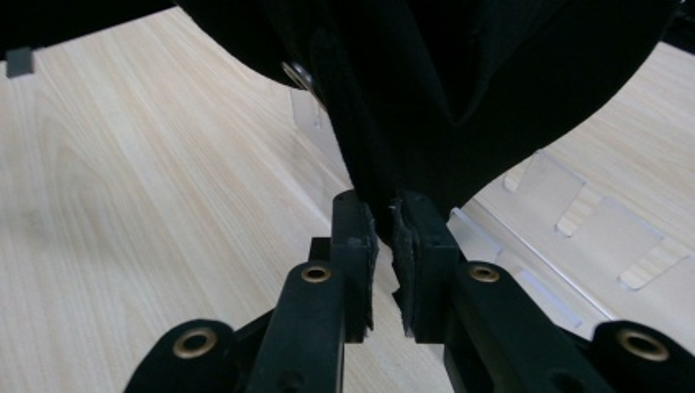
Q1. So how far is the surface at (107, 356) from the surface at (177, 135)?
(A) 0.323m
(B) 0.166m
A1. B

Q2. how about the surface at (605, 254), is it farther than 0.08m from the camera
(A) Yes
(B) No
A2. A

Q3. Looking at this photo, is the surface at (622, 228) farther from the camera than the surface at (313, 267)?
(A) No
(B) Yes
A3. B

